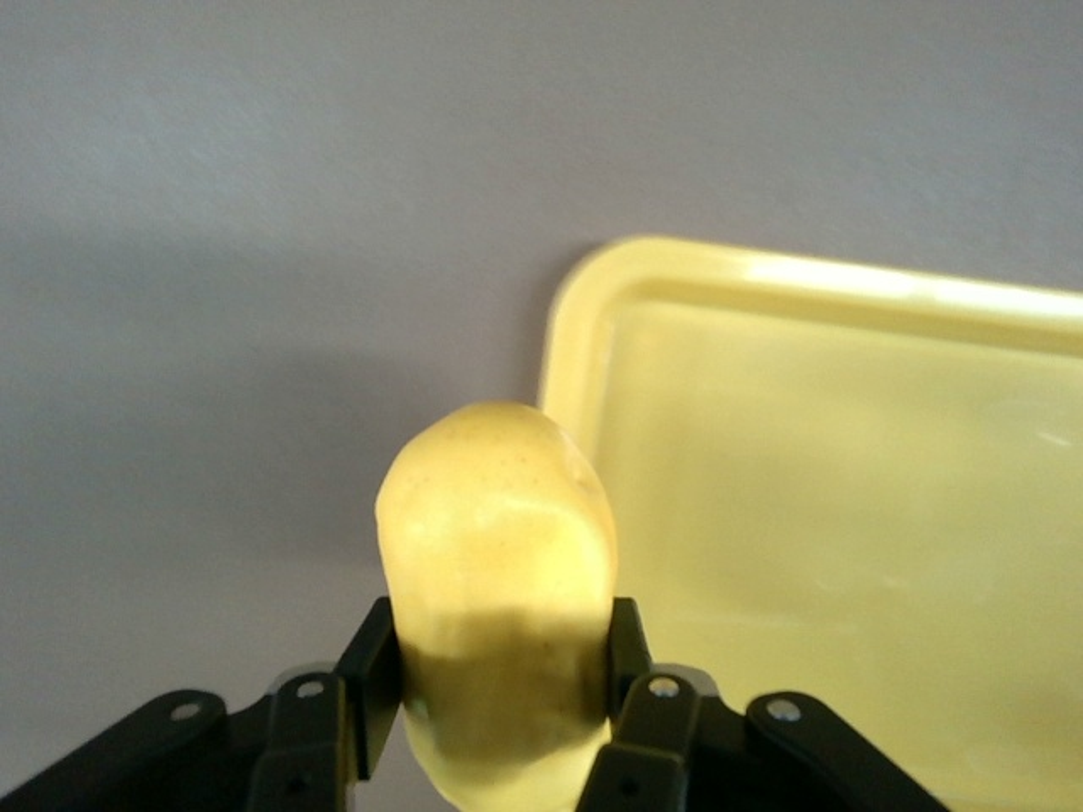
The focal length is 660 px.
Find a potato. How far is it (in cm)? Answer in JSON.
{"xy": [494, 520], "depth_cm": 13.0}
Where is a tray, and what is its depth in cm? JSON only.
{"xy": [833, 447], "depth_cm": 28.4}
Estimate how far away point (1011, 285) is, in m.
0.266
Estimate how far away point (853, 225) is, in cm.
25.9
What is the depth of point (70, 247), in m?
0.280
